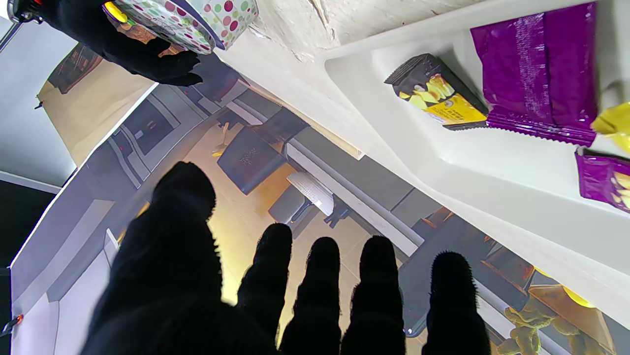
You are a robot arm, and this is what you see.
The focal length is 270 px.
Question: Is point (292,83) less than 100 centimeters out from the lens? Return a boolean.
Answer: true

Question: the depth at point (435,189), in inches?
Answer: 13 inches

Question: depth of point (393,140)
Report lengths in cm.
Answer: 31 centimeters

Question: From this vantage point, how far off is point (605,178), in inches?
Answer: 7 inches

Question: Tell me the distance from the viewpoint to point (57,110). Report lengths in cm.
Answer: 262 centimeters

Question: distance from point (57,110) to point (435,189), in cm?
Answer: 353 centimeters

